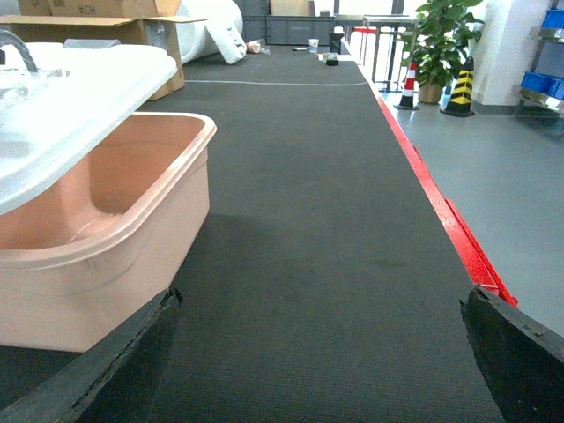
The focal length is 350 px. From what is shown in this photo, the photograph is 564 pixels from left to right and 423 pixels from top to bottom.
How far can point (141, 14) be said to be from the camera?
3.844 feet

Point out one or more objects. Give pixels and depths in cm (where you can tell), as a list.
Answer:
- brown cardboard carton (98,30): 109.8 cm
- box (115,239): 25.2 cm
- potted plant (441,36)

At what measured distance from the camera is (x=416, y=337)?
14.05 inches

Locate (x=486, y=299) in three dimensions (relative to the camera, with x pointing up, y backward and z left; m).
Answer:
(-0.020, -0.089, -0.050)

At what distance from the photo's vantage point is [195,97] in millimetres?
1256

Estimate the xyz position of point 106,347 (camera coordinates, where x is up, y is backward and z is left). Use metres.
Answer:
(-0.028, -0.078, 0.040)

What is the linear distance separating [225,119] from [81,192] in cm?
57.9

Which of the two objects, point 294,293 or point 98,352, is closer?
point 98,352

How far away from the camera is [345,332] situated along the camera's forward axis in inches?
14.25

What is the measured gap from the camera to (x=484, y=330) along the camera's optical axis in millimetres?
88

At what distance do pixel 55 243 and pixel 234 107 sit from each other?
78.3 centimetres

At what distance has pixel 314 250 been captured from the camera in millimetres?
480

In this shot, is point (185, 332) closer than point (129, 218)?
No

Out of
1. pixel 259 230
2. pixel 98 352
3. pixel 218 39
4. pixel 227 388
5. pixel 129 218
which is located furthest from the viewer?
pixel 218 39

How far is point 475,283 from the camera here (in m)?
0.418

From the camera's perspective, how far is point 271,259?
18.24 inches

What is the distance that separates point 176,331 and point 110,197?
0.286 m

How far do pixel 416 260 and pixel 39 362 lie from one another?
43.1cm
